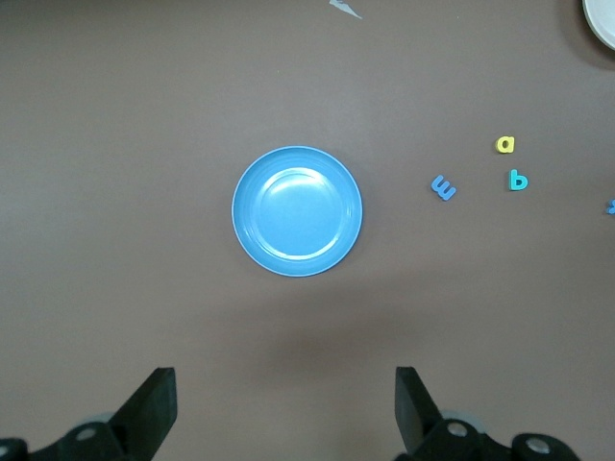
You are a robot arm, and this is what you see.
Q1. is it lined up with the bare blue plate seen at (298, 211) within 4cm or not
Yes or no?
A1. No.

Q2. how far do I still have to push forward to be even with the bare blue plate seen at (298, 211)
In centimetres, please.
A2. Approx. 42.4cm.

